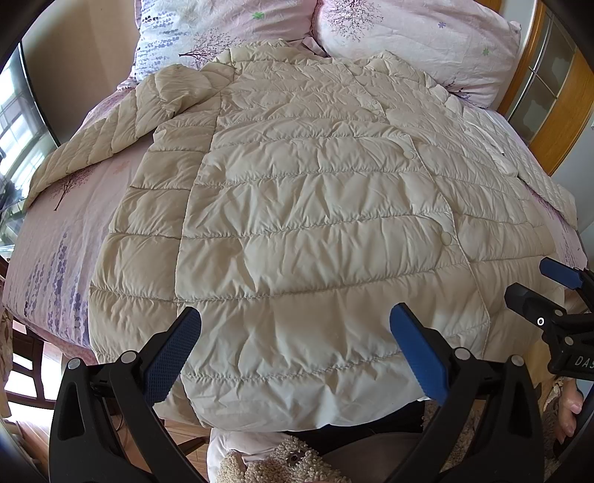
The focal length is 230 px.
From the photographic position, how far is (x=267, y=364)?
4.53 inches

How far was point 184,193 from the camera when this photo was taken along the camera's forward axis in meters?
0.173

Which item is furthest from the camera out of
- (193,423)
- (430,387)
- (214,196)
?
(214,196)

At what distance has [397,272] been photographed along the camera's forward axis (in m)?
0.141

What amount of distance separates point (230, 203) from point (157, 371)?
0.430ft

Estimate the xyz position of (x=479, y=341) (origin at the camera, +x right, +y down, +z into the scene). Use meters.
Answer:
(0.131, 0.069, 0.113)

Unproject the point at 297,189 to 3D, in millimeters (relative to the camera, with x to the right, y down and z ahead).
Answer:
(1, -41, 171)

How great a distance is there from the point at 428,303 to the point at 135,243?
21.6 centimetres

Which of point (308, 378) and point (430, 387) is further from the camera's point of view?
point (308, 378)

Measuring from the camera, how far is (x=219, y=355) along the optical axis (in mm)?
118

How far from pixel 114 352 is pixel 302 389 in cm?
13.4

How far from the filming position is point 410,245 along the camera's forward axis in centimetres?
15.0

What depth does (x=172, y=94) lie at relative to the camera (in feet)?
0.761

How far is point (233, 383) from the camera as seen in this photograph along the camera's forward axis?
112 millimetres

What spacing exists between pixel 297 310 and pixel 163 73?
0.418m

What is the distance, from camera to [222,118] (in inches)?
8.95

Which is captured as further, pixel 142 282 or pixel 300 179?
pixel 300 179

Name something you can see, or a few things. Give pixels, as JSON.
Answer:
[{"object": "pink floral sheet", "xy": [62, 230]}]
